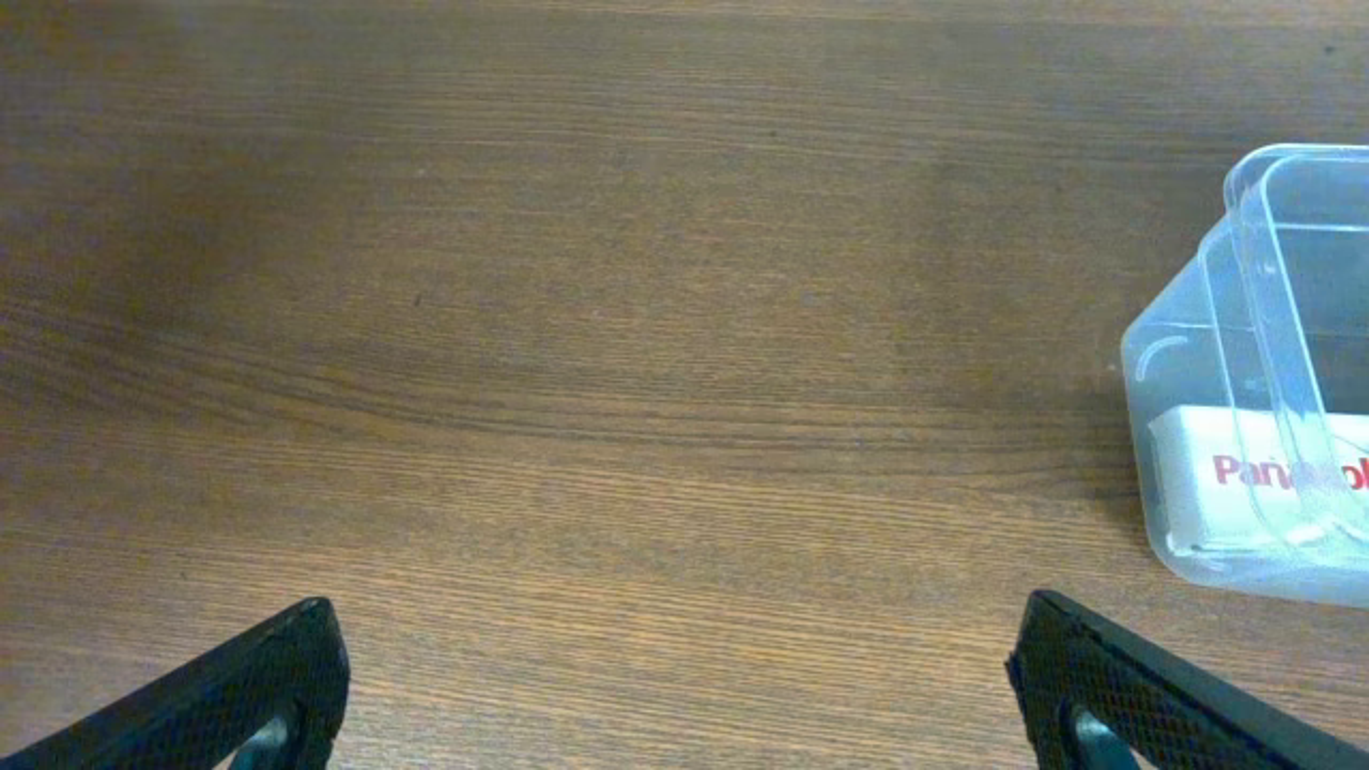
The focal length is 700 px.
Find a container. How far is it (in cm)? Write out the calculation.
Position in the image: (1233, 463)
Opposite edges: (1246, 157), (1246, 591)
Apparent span = 591 - 157 = 434 px
Actual span ~ 16.0 cm
Distance = focal length * actual span / apparent span = 700 * 16.0 / 434 = 25.8 cm
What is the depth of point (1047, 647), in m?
0.088
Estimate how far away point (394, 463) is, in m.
0.310
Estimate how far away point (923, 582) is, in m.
0.273
